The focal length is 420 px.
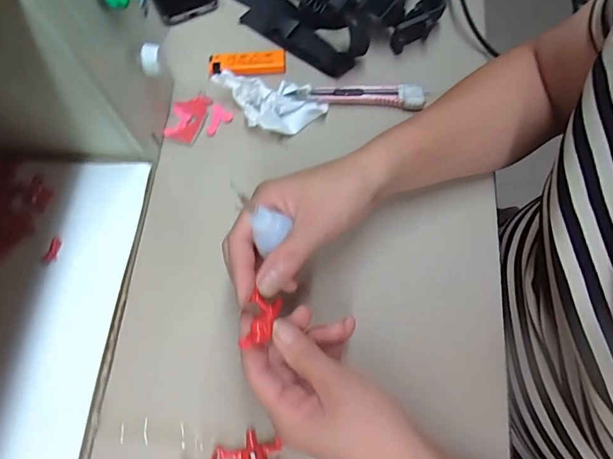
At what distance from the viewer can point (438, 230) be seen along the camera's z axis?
37.6 centimetres

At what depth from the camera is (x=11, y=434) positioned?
1.033 feet

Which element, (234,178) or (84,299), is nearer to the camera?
(84,299)

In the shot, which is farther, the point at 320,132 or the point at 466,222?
the point at 320,132

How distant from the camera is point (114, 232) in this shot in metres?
0.37

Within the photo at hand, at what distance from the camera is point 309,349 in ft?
0.88

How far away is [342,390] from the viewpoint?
0.25 metres

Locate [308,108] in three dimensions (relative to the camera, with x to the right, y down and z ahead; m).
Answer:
(0.002, -0.121, 0.419)

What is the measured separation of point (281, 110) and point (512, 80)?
209 millimetres

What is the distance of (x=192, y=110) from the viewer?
1.402 feet

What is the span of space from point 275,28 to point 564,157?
0.33 metres

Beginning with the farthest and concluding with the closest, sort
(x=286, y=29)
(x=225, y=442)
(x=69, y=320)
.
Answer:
1. (x=286, y=29)
2. (x=69, y=320)
3. (x=225, y=442)

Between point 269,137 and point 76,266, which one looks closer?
point 76,266

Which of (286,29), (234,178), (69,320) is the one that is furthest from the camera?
(286,29)

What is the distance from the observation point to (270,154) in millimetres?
411

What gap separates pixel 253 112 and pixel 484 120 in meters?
0.21

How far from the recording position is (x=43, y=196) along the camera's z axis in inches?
14.82

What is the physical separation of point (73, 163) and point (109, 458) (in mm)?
255

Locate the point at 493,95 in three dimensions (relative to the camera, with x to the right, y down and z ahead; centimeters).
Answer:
(15.5, -11.2, 34.9)

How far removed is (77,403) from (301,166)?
27.8 centimetres

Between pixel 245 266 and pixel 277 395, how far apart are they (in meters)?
0.08

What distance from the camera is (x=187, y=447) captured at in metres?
0.31

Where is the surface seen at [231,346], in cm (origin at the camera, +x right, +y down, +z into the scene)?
(-6.2, 9.8, 34.8)
